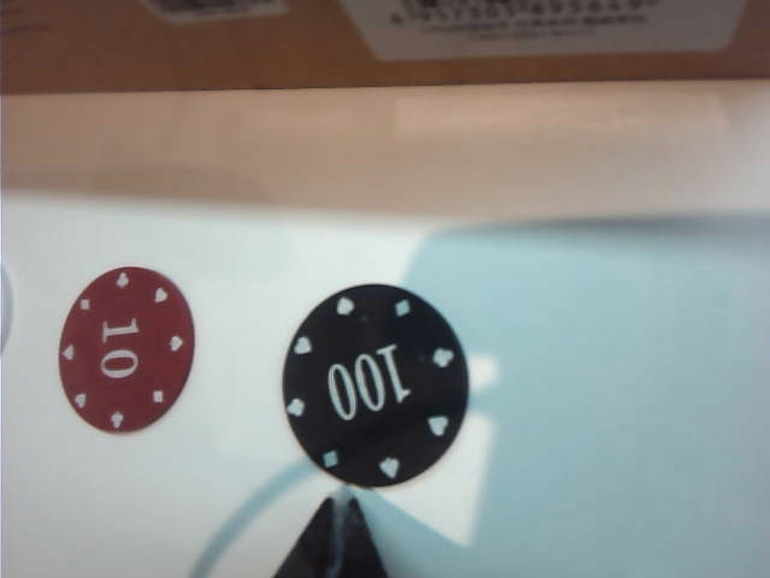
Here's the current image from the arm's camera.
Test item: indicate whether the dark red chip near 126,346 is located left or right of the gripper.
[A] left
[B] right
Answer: [A] left
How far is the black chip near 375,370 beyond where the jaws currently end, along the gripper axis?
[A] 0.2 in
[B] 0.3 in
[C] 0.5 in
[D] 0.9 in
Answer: [D] 0.9 in
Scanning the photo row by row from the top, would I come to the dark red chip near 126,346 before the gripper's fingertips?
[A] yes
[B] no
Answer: [A] yes
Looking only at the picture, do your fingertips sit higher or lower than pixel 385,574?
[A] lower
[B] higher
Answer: [B] higher
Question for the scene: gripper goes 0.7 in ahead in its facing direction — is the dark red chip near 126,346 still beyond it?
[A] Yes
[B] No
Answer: [A] Yes
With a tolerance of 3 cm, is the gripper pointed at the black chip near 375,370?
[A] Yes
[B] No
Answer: [A] Yes
